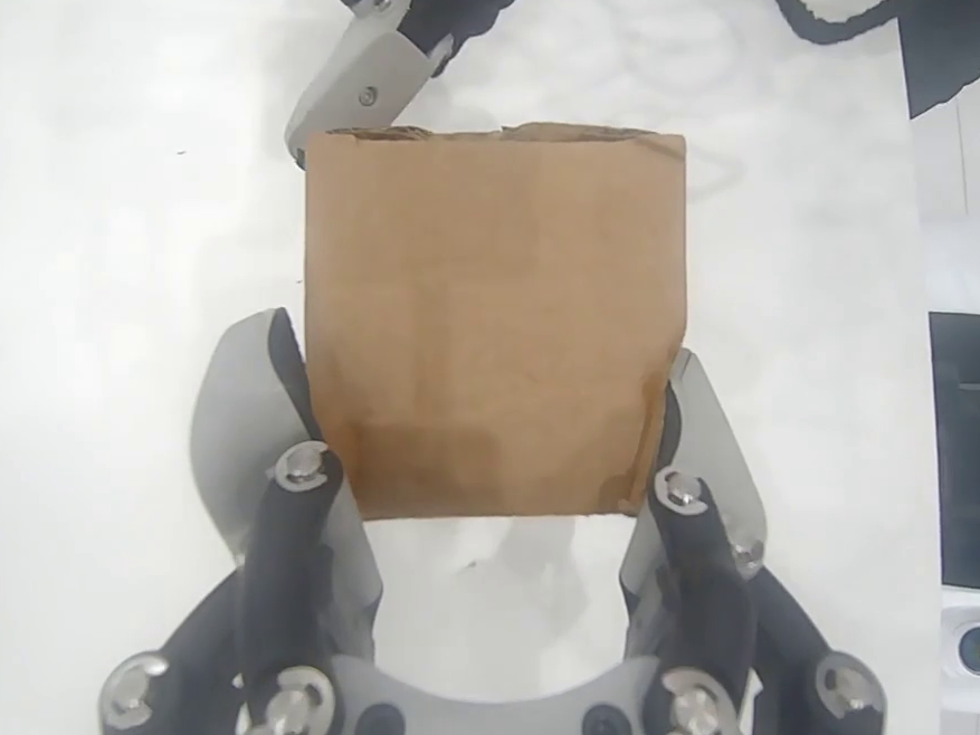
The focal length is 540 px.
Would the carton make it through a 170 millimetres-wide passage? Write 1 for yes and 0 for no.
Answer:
1
